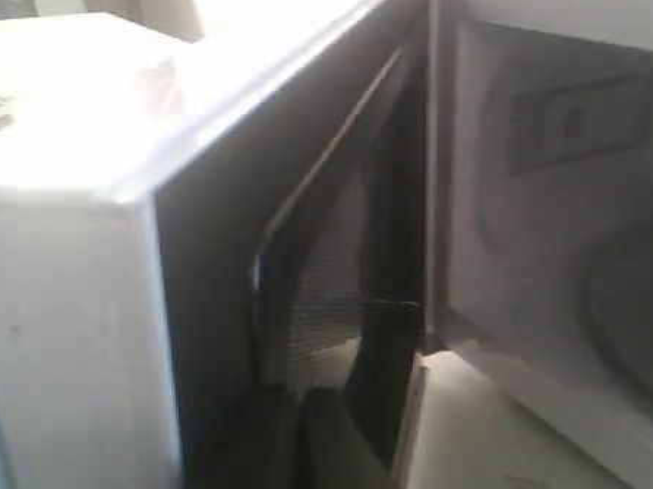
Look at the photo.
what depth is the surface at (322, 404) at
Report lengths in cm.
10.7 centimetres or so.

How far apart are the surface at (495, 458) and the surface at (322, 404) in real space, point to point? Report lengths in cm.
It comes to 34.6 centimetres.

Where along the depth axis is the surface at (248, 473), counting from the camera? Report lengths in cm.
The depth is 8.7 centimetres.

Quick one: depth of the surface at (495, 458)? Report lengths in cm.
It's roughly 42.3 centimetres from the lens.

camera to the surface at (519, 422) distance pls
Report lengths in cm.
Maybe 44.8 centimetres.

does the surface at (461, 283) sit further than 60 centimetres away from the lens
no

